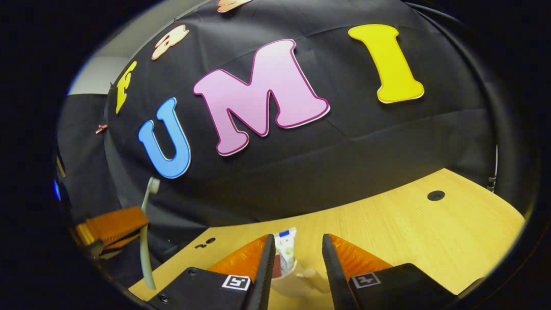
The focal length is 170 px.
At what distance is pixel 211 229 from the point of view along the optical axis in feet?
2.297

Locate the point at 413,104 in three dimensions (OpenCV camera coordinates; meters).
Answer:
(0.388, -0.176, 0.322)

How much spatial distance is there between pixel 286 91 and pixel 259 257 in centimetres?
41.6

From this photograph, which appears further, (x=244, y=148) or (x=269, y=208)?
(x=269, y=208)

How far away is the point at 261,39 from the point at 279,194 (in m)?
0.569

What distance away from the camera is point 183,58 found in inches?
17.80

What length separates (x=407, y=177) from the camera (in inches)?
15.43

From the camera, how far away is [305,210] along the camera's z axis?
0.525 meters

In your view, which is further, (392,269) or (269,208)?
(269,208)

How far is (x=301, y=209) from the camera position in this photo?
1.727 feet

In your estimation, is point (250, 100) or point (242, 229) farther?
point (242, 229)

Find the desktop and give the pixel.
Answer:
(426,234)

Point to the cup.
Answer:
(294, 282)

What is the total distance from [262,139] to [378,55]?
0.449 m

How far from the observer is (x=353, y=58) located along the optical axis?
338mm

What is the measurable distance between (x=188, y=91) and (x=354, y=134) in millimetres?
555

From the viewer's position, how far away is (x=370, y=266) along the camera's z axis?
68mm

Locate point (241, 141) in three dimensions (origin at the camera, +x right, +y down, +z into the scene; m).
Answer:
(-0.100, -0.046, 0.473)

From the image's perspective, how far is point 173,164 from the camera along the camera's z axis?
0.559 meters
